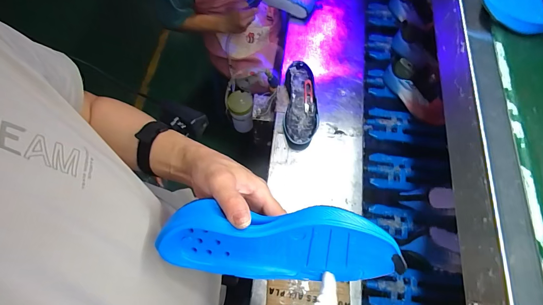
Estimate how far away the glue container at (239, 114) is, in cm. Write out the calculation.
Edge pixels: (240, 90), (240, 132)
Real size ≈ 13.3 cm
Size in the image = 132 - 90 = 42 px
Focal length ≈ 300 px
Distance = focal length · real size / size in the image = 300 · 13.3 / 42 = 95.0 cm
